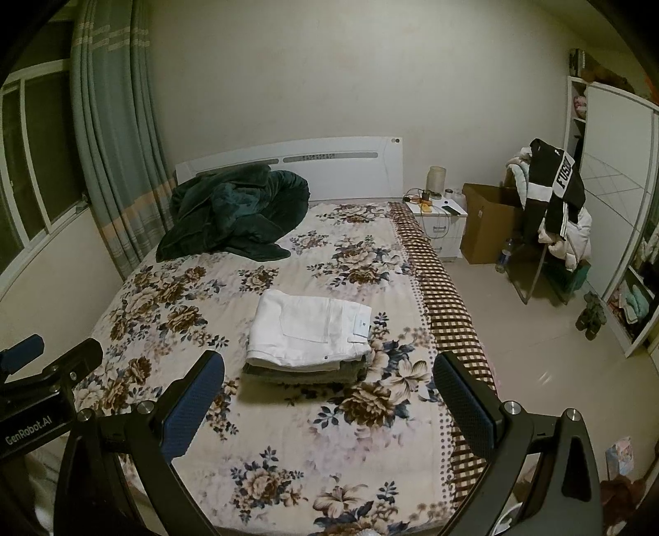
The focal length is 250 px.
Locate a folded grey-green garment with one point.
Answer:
[305,375]

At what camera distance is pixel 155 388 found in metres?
0.64

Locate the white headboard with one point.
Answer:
(330, 165)

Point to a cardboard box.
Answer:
(490, 223)

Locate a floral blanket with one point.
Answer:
(288,433)

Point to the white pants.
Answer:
(309, 330)
